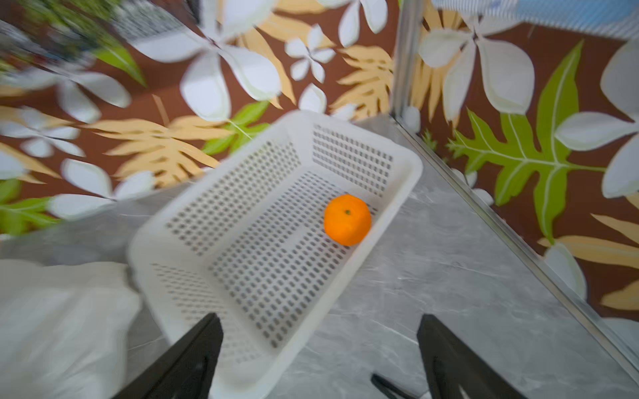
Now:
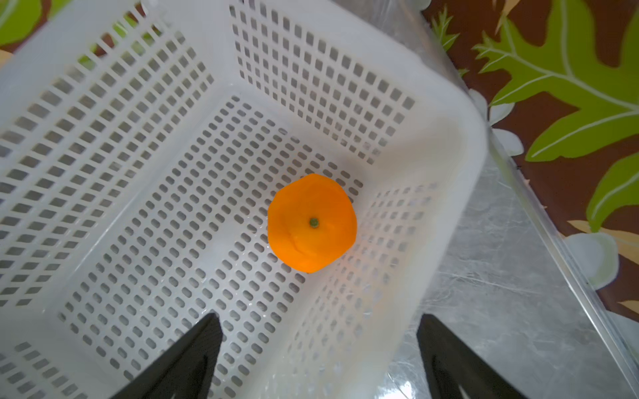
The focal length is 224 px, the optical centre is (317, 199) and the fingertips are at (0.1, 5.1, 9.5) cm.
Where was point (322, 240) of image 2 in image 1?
[351, 220]
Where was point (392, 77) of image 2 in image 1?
[381, 148]
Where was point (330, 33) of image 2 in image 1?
[354, 135]
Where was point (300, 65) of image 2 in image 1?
[343, 150]
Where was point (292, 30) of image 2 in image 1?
[339, 137]
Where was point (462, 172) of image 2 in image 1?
[412, 179]
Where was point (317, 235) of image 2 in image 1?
[349, 217]
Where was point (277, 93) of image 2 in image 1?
[331, 166]
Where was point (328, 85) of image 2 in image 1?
[355, 157]
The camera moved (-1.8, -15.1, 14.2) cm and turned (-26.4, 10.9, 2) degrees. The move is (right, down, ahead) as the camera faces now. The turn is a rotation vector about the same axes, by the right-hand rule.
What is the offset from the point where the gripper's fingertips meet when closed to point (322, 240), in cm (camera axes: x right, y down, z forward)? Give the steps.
Same point in image 1: (351, 220)
Lens distortion: small
With the camera's turn undone = (351, 220) rotated by (26.4, -10.9, -2) degrees = (307, 112)
Shift in y = 112 − 240 = -128 px
Pixels from centre = 112 − 199 = -87 px
Depth = (focal length × move down − pixels from centre × move ahead) ÷ shift = (224 × (-15.1) − (-87) × 14.2) ÷ (-128) = (-3382.4 − (-1235.4)) ÷ (-128) = -2147 ÷ (-128) = 16.8 cm
Right of the camera ≈ 0.3 cm
Down from the camera ≈ 2.9 cm
Offset = (right, down, depth) − fingertips = (0.3, 2.9, 16.8) − (0.1, 5.1, 9.5) = (0.2, -2.2, 7.3) cm
Between the fingers? no
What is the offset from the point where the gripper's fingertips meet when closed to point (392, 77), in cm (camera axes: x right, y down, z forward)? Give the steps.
Same point in image 1: (381, 148)
Lens distortion: small
With the camera's turn undone = (381, 148) rotated by (26.4, -10.9, -2) degrees = (342, 19)
Shift in y = 19 − 77 = -58 px
Pixels from centre = 19 − 199 = -180 px
Depth = (focal length × move down − pixels from centre × move ahead) ÷ shift = (224 × (-15.1) − (-180) × 14.2) ÷ (-58) = (-3382.4 − (-2556)) ÷ (-58) = -826.4 ÷ (-58) = 14.2 cm
Right of the camera ≈ 4.7 cm
Down from the camera ≈ -7.2 cm
Offset = (right, down, depth) − fingertips = (4.7, -7.2, 14.2) − (0.1, 5.1, 9.5) = (4.6, -12.3, 4.7) cm
Between the fingers? no
